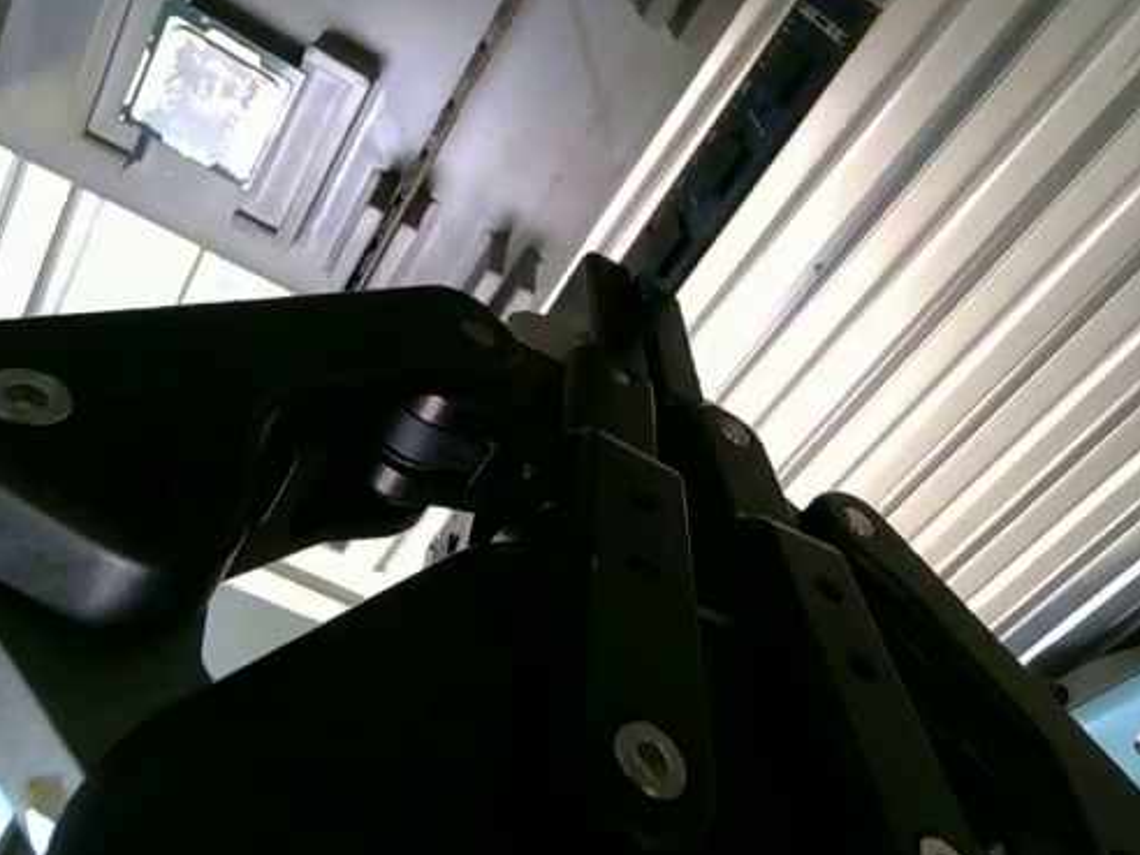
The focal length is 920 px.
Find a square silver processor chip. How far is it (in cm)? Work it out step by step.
Position in the image: (212, 96)
Opposite edges: (144, 58), (280, 129)
Size in pixels = √((280 - 144)² + (129 - 58)²) = 153 px
True size ≈ 3.6 cm
Distance = focal length · true size / size in pixels = 920 · 3.6 / 153 = 21.6 cm
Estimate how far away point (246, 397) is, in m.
0.084
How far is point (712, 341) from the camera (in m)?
0.291
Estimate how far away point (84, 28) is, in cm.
23.3
